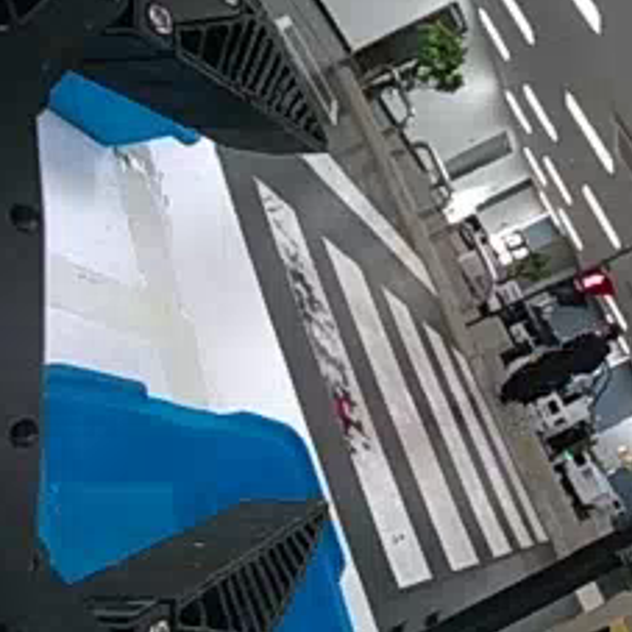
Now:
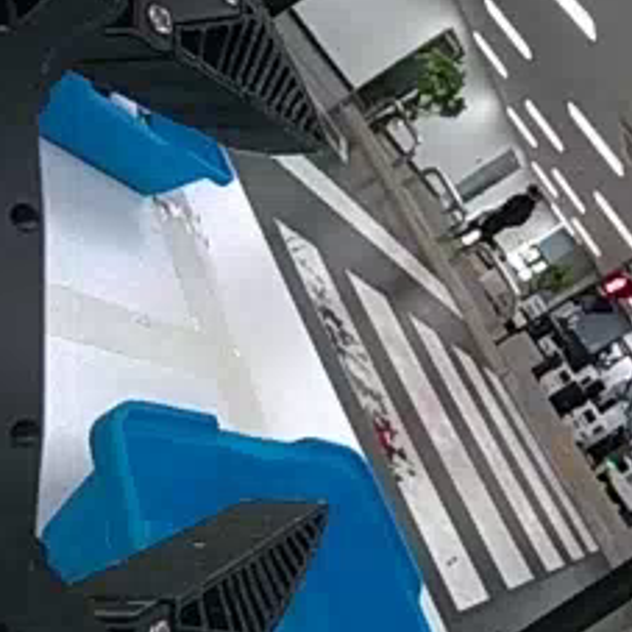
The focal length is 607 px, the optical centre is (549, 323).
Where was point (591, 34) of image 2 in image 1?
[595, 25]
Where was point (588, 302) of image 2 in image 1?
[565, 294]
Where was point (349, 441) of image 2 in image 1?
[290, 415]
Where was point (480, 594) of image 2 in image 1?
[423, 573]
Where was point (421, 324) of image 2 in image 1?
[394, 298]
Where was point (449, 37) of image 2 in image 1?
[454, 10]
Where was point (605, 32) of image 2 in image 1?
[609, 24]
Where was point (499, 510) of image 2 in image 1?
[452, 491]
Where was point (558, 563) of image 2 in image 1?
[505, 549]
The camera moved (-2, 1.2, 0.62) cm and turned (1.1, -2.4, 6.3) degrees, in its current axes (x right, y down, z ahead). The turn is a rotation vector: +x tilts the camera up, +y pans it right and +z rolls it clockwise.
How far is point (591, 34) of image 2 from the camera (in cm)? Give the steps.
Match in image 1: (595, 25)
Lens distortion: small
Corrected for the turn = (595, 25) rotated by (-1.1, 2.4, -6.3) degrees = (588, 34)
Parallax in x = 588 - 591 = -3 px, too small to triangulate
Depth by eye ≈ 544.6 cm
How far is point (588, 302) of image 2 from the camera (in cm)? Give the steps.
Match in image 1: (565, 294)
Lens distortion: small
Corrected for the turn = (565, 294) rotated by (-1.1, 2.4, -6.3) degrees = (588, 303)
Parallax in y = 303 - 302 = 1 px, too small to triangulate
Depth by eye ≈ 745.6 cm
